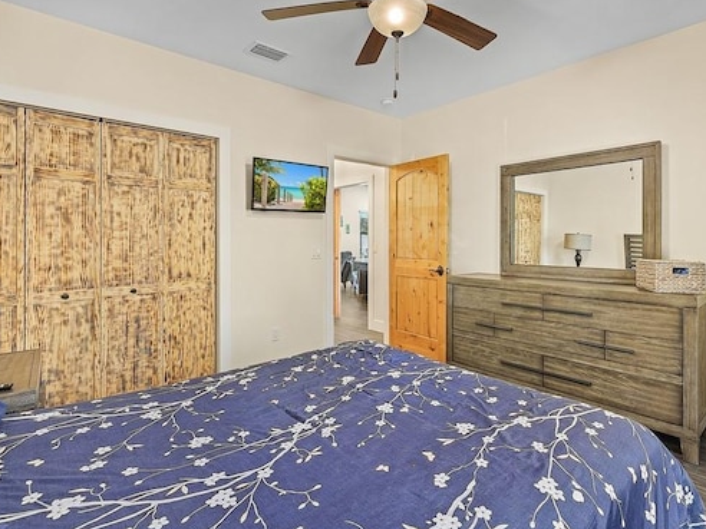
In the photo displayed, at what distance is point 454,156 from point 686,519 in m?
3.53

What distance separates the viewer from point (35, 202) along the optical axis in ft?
8.91

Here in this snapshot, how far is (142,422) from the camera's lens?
1422 millimetres

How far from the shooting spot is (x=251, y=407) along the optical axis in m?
1.53

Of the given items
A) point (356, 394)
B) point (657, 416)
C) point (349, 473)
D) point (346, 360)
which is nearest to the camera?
point (349, 473)

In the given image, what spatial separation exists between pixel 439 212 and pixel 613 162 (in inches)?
62.3

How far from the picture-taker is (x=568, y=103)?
129 inches

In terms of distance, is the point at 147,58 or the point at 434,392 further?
the point at 147,58

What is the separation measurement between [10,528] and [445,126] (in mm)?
4320

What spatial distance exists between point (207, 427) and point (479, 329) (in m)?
2.53

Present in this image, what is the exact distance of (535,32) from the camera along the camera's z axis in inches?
108

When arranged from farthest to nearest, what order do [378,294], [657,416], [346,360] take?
[378,294] > [657,416] > [346,360]

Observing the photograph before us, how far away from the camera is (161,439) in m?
1.31

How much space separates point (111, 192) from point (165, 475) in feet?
8.21

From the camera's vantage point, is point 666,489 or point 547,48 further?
point 547,48

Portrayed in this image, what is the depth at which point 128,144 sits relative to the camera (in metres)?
3.06

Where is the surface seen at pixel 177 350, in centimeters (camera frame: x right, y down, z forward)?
(-140, 68, 334)

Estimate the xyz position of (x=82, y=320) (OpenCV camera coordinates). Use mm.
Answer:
(-1869, 383, 2920)

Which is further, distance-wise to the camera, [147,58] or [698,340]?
[147,58]

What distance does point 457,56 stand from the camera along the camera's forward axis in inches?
123

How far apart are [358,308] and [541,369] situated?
15.2 ft

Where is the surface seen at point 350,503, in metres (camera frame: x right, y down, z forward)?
(0.00, 0.56, 0.98)

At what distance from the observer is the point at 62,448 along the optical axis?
1.25 m
